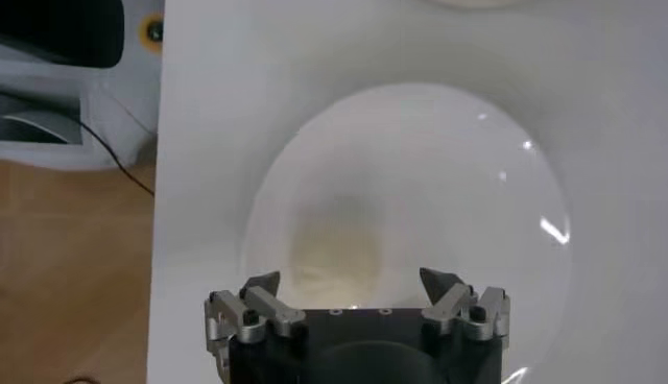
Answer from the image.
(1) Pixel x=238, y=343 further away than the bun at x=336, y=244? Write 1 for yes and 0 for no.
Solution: 0
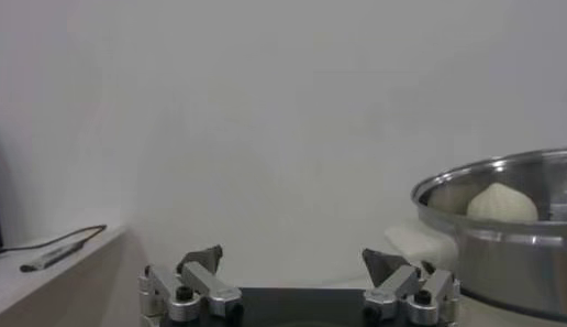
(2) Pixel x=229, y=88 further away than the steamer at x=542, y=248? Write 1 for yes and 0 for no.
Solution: 1
